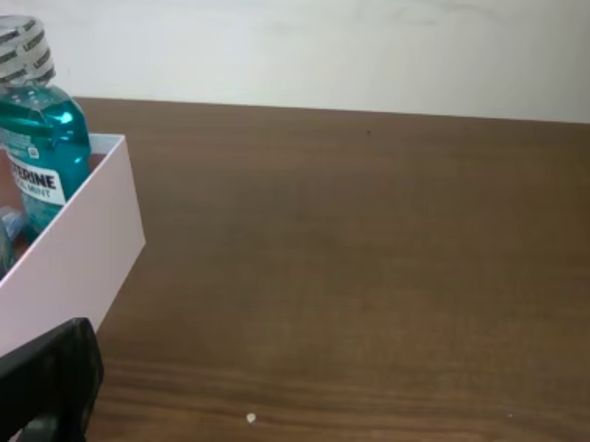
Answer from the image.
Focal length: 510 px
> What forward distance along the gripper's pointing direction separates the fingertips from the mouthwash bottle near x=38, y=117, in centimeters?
Around 20 cm to go.
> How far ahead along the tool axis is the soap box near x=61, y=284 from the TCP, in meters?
0.15 m ahead.
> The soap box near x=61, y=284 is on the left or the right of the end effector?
Pretty sure it's left.
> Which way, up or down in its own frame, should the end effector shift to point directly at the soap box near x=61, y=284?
The gripper should go down.
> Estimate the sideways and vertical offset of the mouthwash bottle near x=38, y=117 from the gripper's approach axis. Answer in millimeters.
You'd move 179 mm left and 28 mm down.
